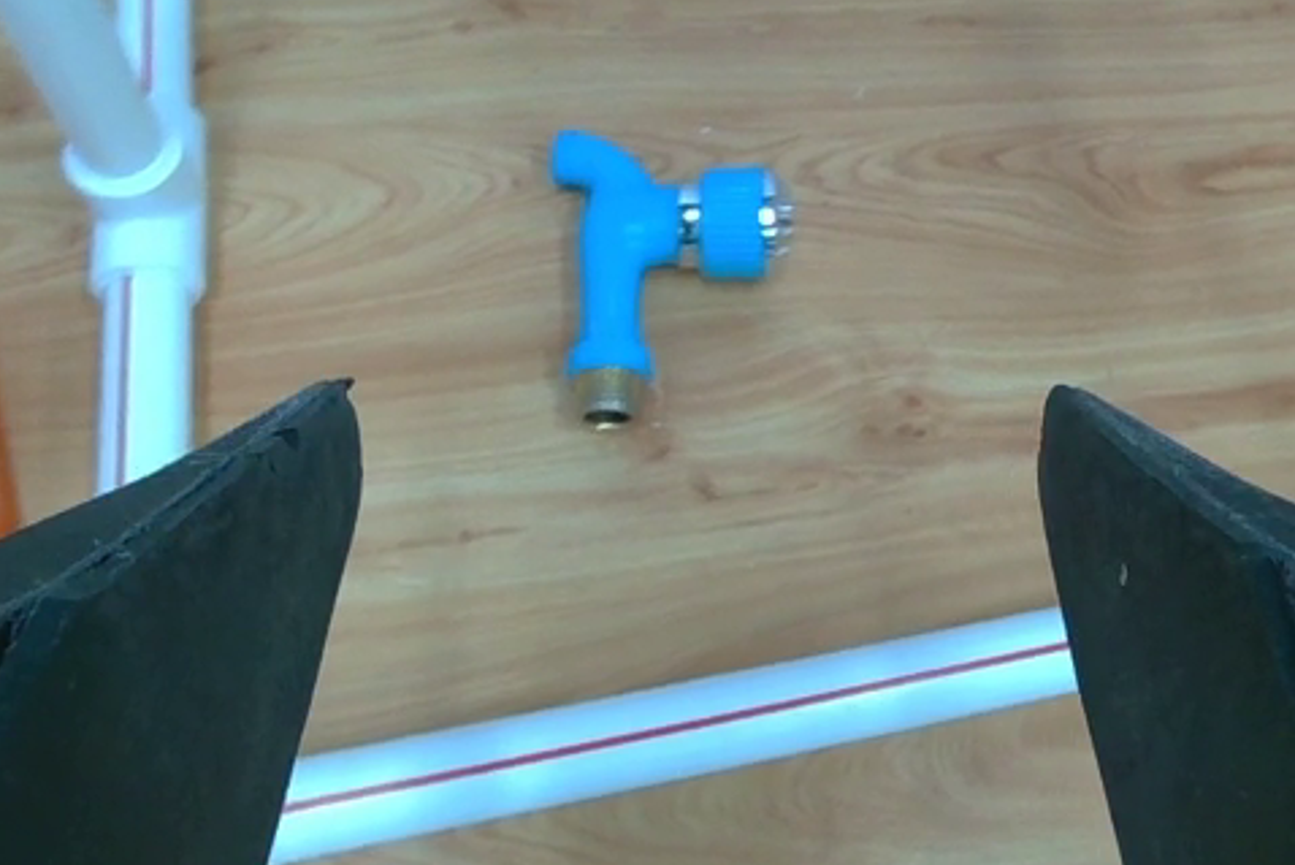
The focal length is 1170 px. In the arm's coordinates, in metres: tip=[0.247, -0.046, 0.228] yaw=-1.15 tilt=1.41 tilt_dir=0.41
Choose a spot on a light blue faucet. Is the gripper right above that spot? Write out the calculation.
Light blue faucet: pixel (716, 220)
Where the gripper would land: (629, 689)
Offset right in the picture ≈ 0.022 m
Offset up in the picture ≈ 0.146 m
Picture right, in the arm's axes = (cos(yaw), sin(yaw)) = (cos(-1.15), sin(-1.15)) = (0.408, -0.913)
Picture up, in the arm's axes = (-sin(yaw), cos(yaw)) = (0.913, 0.408)
Move = offset right × picture right + offset up × picture up = 0.022 × (0.408, -0.913) + 0.146 × (0.913, 0.408) = (0.142, 0.039) m
Target = tip + move = (0.247, -0.046) + (0.142, 0.039) = (0.389, -0.007) m
Distance to move = √(0.142² + 0.039²) = 0.147 m
Lined up (within 0.02 m)? 0.147 ≥ 0.02, so no
